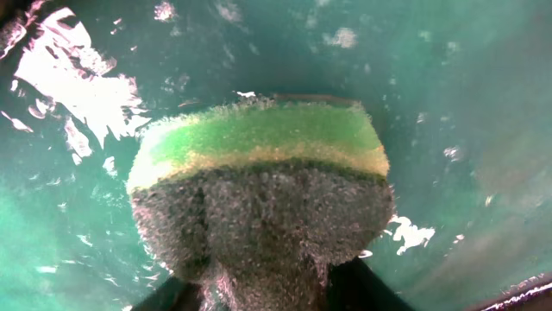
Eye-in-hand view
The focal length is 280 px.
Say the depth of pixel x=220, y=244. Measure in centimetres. 6.5
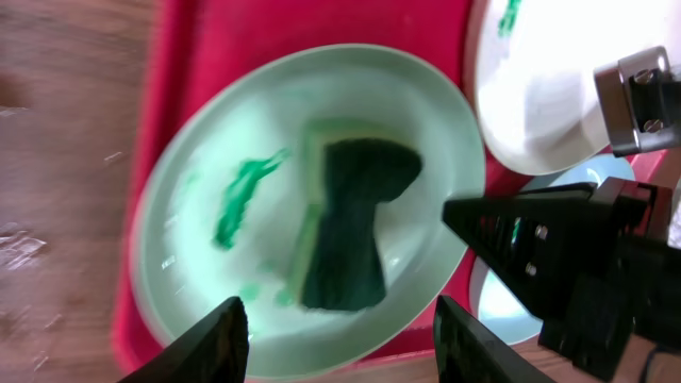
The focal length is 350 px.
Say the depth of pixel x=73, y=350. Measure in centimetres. 16.1
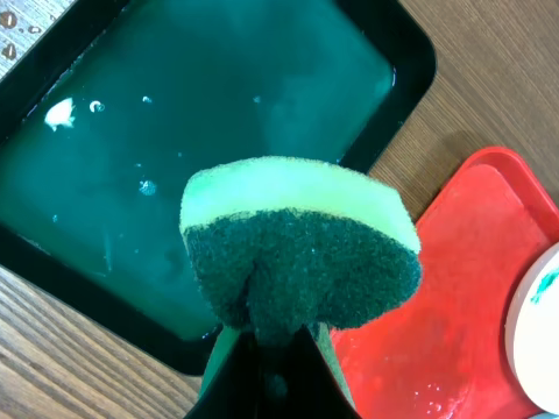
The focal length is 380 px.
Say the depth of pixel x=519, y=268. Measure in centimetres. 35.0
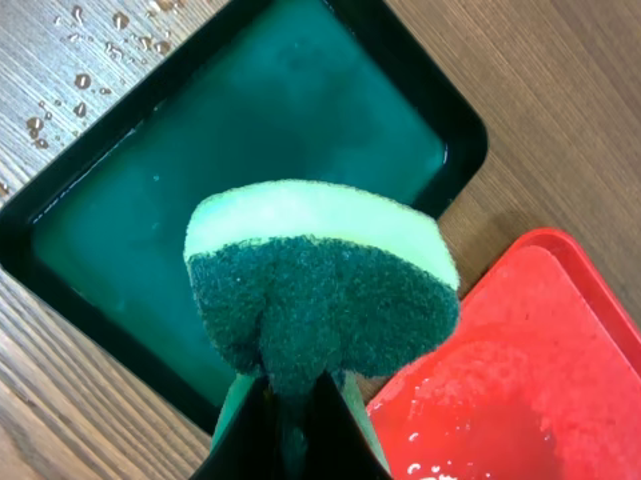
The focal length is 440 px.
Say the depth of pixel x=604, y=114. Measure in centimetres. 39.9
